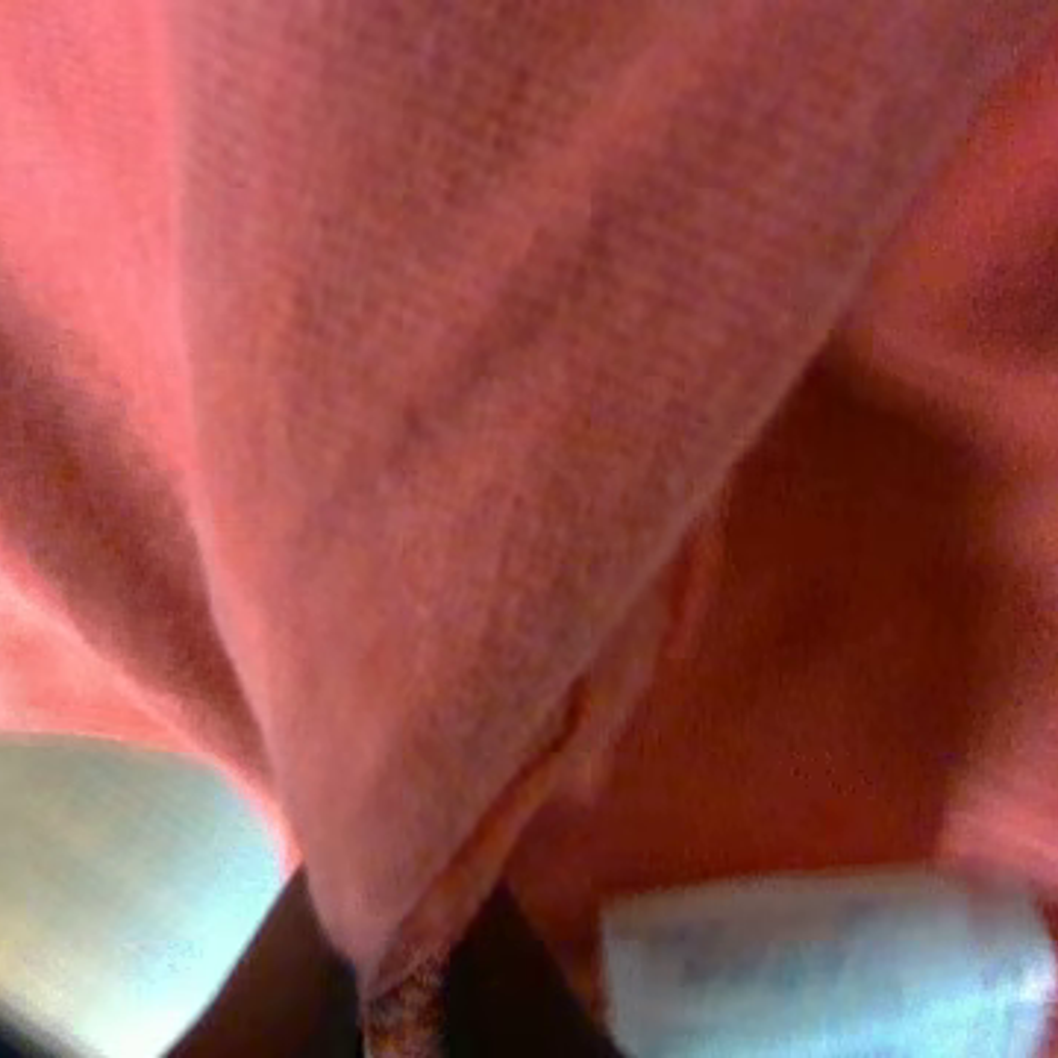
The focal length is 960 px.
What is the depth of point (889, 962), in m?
0.140
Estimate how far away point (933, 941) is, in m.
0.141
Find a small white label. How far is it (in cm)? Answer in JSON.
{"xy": [803, 965], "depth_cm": 13.8}
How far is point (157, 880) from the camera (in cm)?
24.0
